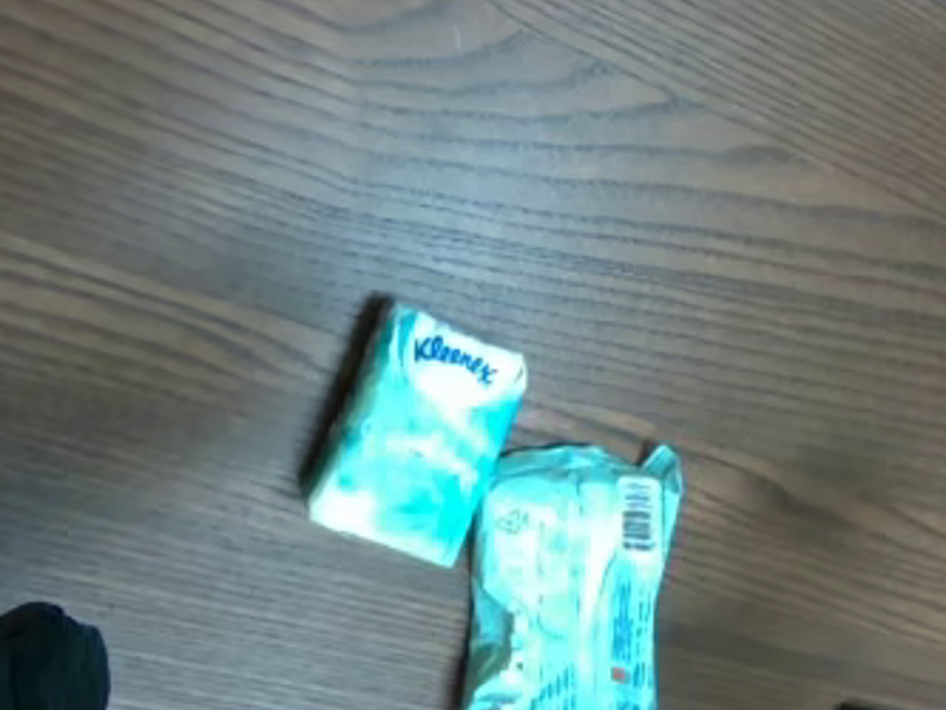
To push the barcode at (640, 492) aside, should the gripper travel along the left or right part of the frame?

right

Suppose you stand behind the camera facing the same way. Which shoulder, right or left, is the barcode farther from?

left

